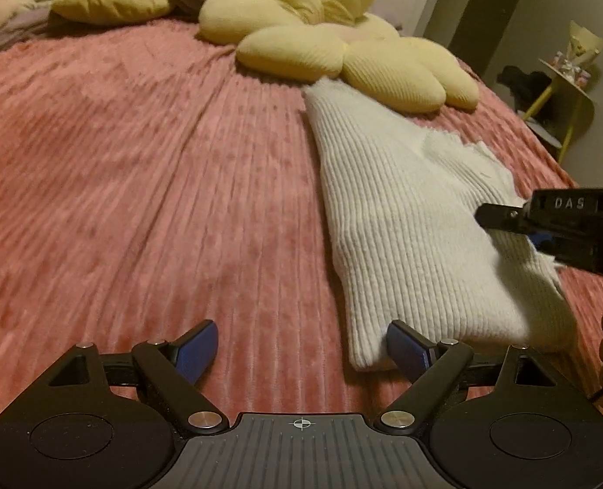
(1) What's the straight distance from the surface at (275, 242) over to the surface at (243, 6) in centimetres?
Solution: 47.2 cm
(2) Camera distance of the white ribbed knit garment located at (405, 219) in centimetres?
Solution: 19.1 cm
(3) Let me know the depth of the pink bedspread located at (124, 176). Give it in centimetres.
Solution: 23.1 cm
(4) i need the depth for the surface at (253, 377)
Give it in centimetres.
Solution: 15.4 cm
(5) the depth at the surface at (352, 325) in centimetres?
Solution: 15.8 cm
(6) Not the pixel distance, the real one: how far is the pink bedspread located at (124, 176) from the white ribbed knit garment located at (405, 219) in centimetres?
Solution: 21.1 cm
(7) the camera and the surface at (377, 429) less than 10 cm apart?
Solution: yes
